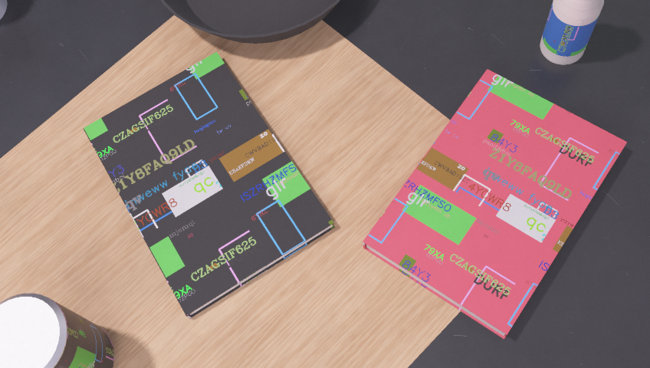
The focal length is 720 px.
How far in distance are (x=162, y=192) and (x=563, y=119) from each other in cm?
39.2

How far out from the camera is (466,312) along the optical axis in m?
0.637

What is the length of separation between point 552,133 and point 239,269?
31.9cm

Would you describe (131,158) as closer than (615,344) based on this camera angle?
No

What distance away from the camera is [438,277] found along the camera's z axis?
0.633 meters

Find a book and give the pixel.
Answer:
(494, 201)

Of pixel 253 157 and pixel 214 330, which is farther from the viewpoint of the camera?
pixel 253 157

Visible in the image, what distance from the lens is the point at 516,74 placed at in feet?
2.391

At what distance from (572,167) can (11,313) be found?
1.634ft

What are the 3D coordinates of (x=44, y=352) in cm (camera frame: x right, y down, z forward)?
(-21.3, 12.8, 54.7)

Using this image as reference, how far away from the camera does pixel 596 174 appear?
657 millimetres

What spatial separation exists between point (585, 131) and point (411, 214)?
0.183 meters

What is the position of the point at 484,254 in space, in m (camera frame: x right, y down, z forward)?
(0.141, 0.062, 0.637)

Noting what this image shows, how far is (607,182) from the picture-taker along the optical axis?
67.4 centimetres

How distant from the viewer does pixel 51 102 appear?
769 millimetres

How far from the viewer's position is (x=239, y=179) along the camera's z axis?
2.288 ft

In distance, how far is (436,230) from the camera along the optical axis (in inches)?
25.60

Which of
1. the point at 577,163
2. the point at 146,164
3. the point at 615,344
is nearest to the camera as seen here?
the point at 615,344
